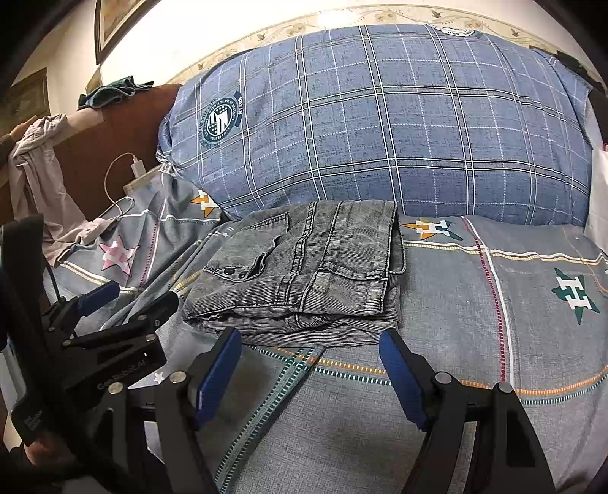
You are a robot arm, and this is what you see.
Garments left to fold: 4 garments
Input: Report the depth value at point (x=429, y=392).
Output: 6.7 centimeters
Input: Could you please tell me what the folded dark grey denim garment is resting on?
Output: On the star-patterned bedsheet.
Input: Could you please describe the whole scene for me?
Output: A folded dark grey denim garment lies on a bed covered with a grey-blue sheet decorated with stars and stitched-looking lines. Behind it is a large bundle or pillow in blue plaid fabric, and some cloths hang at the left. Black gripper parts with blue pads are visible in the foreground.
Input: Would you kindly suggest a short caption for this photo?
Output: A robotic gripper faces a folded denim garment on a bed.
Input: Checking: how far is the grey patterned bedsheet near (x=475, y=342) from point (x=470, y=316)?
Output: 3.3 centimeters
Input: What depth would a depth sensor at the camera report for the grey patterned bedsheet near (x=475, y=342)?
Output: 17.5 centimeters
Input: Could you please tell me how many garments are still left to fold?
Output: There are 4 garments left to fold.
